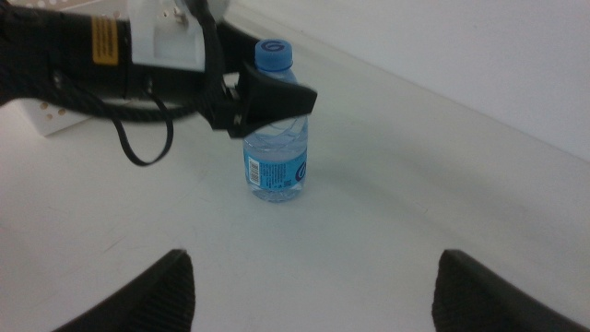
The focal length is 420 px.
Lateral shift needed to align the end effector with the blue cap located at (273,54)? Use a full sentence.

Taken left-right from the claw, the blue cap located at (273,54) is located 1.0 inches left.

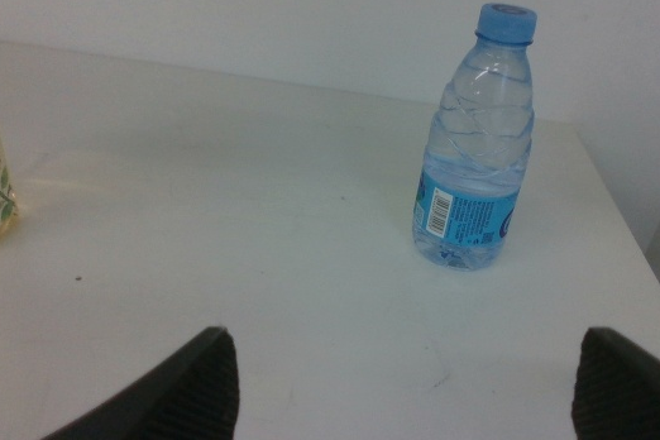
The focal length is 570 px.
Lateral shift needed to align the end effector with the blue cap located at (505,27)? Use a full sentence.

Taken left-right from the claw, the blue cap located at (505,27) is located 2.3 inches right.

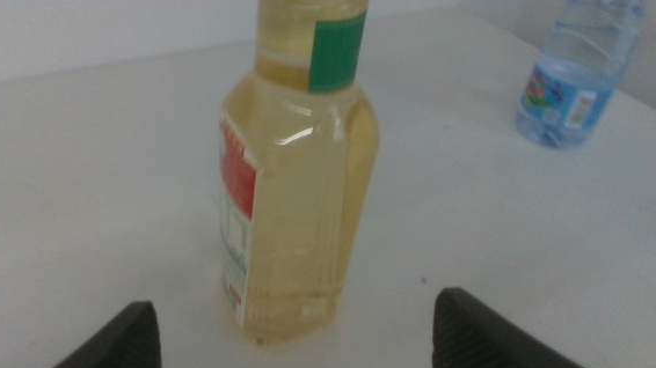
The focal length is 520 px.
Lateral shift needed to align the end effector with the bottle located at (592,37)? Use a full sentence.

Taken left-right from the claw, the bottle located at (592,37) is located 8.7 inches right.

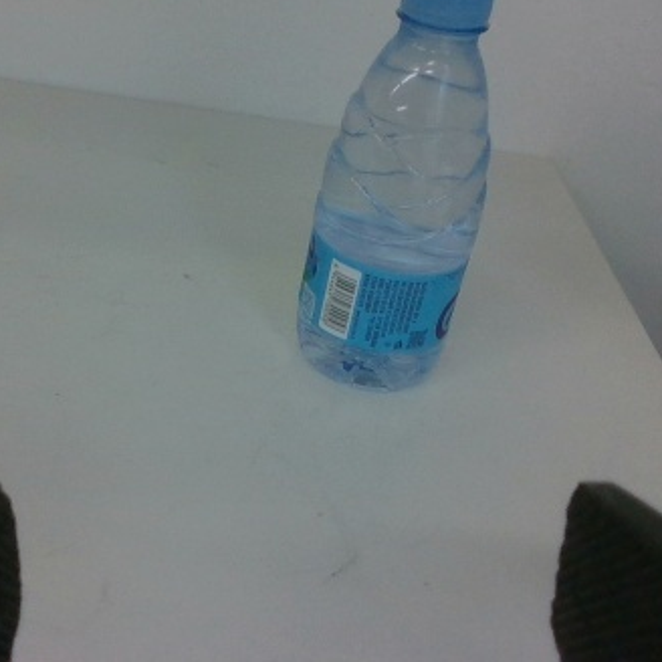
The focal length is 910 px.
Lateral shift needed to align the end effector with the blue cap located at (445,3)? Use a full sentence.

Taken left-right from the claw, the blue cap located at (445,3) is located 2.3 inches right.

